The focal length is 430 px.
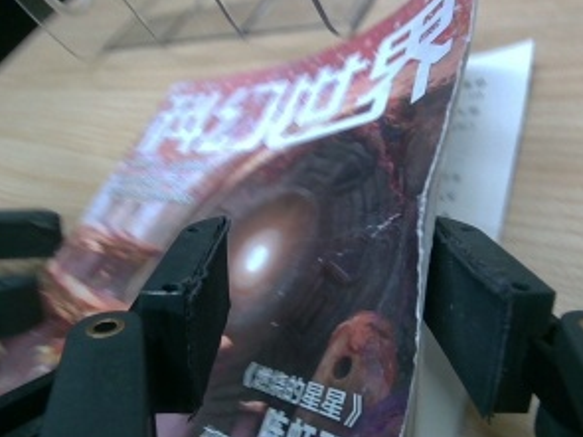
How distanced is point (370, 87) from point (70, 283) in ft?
0.508

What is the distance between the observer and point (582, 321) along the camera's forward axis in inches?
2.75

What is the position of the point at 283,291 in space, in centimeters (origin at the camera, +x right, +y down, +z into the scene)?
(-0.2, 2.2, 12.6)

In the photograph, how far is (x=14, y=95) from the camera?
407 millimetres

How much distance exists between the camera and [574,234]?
119 millimetres

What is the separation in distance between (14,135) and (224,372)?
33.3 cm

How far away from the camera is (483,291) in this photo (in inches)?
2.99

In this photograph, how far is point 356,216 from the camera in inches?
5.12

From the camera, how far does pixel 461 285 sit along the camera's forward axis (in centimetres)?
8.3

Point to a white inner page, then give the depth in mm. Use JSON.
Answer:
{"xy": [485, 141], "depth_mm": 147}

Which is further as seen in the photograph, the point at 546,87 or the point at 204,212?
the point at 204,212

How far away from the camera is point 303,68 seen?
20.9 centimetres

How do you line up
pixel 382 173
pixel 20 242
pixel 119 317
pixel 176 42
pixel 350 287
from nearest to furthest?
pixel 119 317 < pixel 350 287 < pixel 382 173 < pixel 20 242 < pixel 176 42

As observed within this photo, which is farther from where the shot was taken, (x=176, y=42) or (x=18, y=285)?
(x=176, y=42)

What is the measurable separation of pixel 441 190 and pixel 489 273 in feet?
0.238

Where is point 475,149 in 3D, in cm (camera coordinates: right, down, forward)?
(6.3, -2.4, 14.7)

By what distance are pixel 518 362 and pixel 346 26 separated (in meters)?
0.197

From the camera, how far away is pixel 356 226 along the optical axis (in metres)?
0.127
